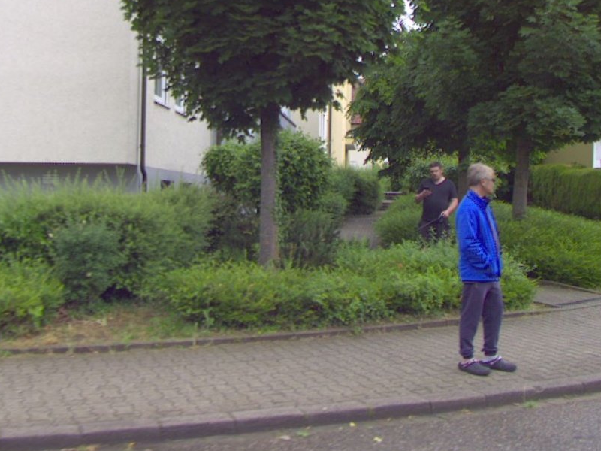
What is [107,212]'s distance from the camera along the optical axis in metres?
7.83

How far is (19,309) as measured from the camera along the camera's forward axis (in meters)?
6.39

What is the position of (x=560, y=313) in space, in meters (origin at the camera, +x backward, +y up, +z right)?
(-9.47, -0.99, 2.99)

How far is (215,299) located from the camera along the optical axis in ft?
23.7

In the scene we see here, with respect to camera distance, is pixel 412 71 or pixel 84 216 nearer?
pixel 84 216

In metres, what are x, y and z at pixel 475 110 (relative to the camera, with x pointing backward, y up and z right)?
(-13.31, 1.89, 2.90)

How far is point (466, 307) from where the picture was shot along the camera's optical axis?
643 cm

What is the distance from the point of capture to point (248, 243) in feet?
32.8

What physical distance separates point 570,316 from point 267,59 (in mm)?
4582

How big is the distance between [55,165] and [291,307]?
6231mm

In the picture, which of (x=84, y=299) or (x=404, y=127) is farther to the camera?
(x=404, y=127)

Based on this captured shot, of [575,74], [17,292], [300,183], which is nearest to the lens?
[17,292]

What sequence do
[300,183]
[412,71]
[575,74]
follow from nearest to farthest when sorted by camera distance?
1. [300,183]
2. [575,74]
3. [412,71]

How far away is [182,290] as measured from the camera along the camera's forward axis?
7109mm

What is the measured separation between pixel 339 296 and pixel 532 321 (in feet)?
8.16

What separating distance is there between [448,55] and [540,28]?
141 cm

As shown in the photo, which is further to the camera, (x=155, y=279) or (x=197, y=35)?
(x=197, y=35)

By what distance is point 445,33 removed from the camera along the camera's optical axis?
44.0ft

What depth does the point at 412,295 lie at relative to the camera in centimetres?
841

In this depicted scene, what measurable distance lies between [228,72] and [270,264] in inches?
83.8

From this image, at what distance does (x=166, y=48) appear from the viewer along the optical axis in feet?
29.7

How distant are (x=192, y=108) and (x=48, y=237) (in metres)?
2.47

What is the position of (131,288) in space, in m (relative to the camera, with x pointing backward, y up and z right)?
(-7.96, -0.67, -1.84)
